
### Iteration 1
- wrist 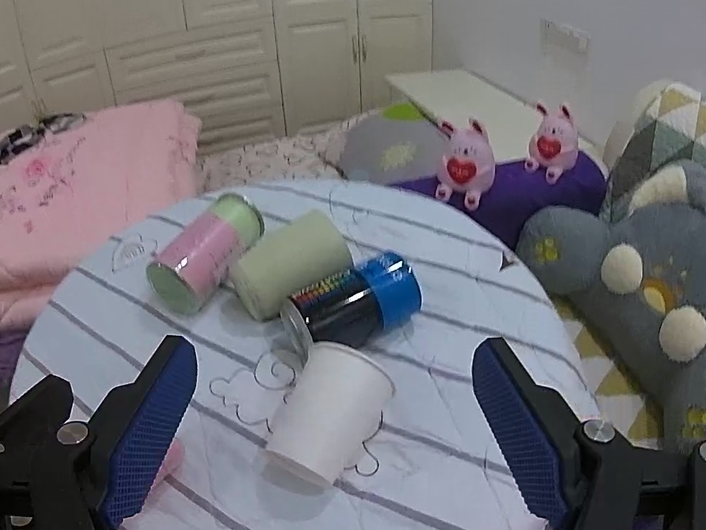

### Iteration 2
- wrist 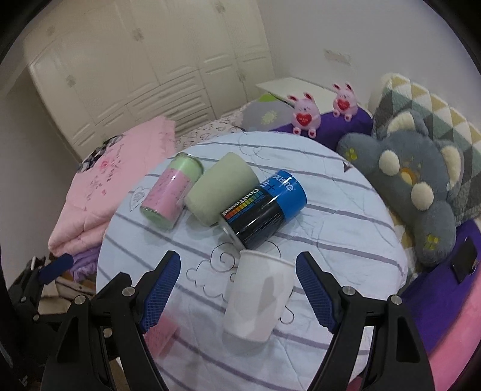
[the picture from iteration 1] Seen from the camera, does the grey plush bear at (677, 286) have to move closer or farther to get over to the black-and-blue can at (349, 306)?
Closer
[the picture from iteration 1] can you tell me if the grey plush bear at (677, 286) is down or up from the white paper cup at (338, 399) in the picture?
Up
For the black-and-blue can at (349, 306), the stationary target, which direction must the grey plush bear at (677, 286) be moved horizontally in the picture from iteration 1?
Left
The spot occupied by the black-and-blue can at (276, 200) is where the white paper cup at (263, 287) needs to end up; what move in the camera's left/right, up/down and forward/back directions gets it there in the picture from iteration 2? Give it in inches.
0.9 inches right / 3.3 inches up / 2.4 inches forward
